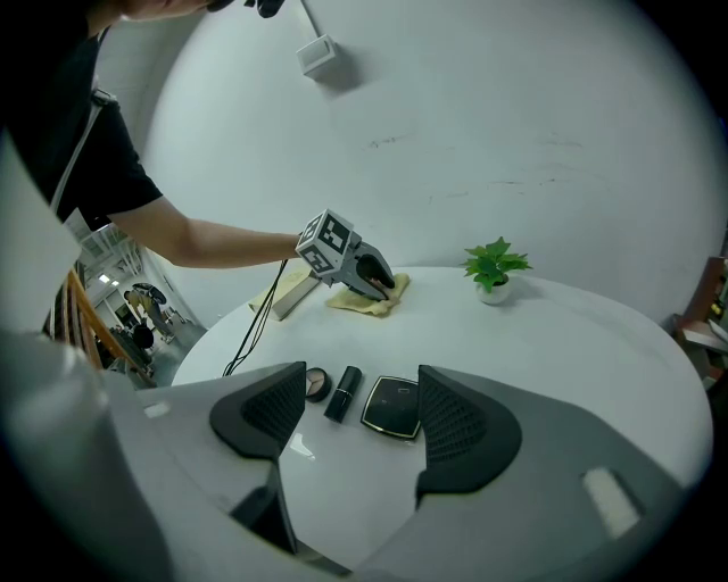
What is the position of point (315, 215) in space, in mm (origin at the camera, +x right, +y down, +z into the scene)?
(-145, -209, 478)

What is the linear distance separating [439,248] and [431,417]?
0.413 m

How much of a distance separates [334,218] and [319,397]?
0.274m

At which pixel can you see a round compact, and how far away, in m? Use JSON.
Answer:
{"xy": [319, 385], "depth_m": 0.217}

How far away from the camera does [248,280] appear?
0.806 m

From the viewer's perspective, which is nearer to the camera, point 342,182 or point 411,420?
point 411,420

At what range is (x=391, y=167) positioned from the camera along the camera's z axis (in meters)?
0.346

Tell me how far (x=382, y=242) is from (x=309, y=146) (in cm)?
32.8

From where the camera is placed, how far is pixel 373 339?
0.287 m

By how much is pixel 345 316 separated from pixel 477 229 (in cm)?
37.1

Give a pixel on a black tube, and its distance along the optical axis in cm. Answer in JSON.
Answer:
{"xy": [341, 393], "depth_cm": 19.5}

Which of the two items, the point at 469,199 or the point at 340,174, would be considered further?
the point at 340,174

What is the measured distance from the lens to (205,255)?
0.732 feet

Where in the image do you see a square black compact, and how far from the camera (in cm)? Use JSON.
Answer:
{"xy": [393, 406], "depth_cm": 16.8}

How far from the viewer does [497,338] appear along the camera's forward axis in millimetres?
209

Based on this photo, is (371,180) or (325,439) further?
(371,180)

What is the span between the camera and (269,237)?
28.1cm

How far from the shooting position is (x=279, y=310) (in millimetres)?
418

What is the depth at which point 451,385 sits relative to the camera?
0.208ft

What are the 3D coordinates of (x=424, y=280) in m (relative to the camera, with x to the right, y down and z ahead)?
(0.141, -0.013, 0.388)
